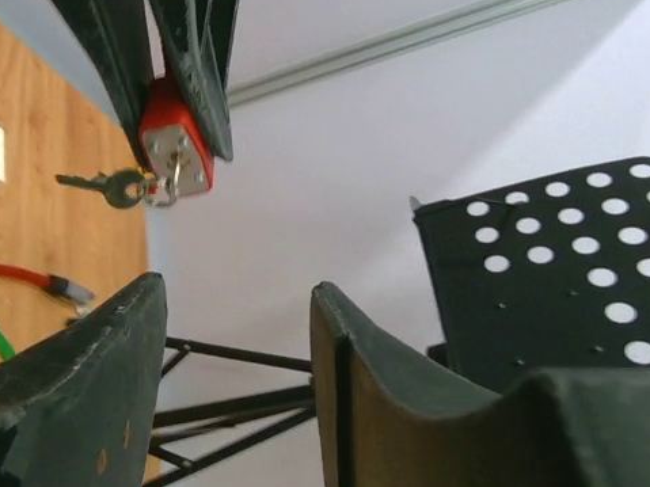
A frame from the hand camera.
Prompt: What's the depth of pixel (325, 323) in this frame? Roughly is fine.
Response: approximately 12cm

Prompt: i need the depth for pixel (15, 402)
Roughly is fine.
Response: approximately 7cm

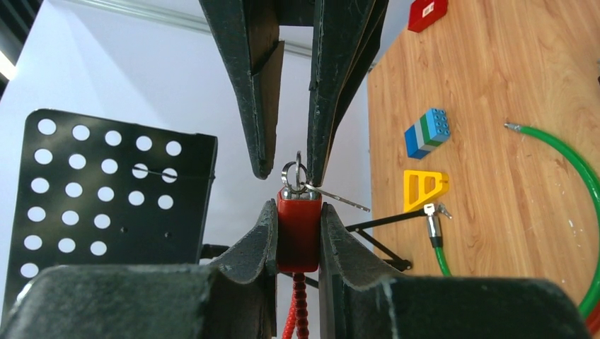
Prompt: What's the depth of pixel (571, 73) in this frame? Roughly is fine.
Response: approximately 39cm

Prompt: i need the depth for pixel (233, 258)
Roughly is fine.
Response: approximately 8cm

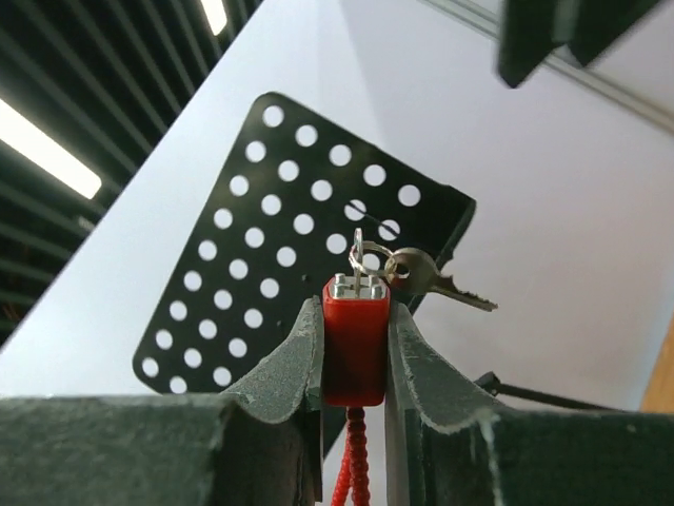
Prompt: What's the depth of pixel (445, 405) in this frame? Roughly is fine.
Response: approximately 7cm

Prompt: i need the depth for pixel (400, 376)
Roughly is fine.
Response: approximately 9cm

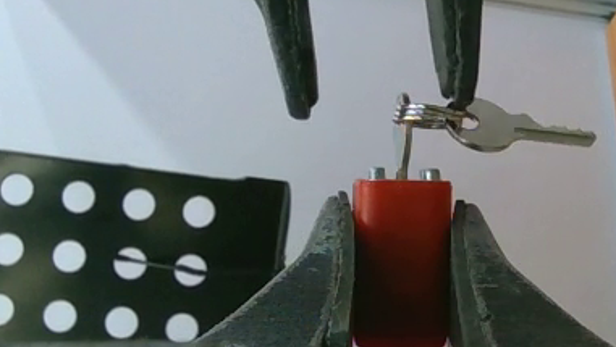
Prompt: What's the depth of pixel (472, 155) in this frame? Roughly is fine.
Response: approximately 90cm

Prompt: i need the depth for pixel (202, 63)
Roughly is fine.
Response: approximately 95cm

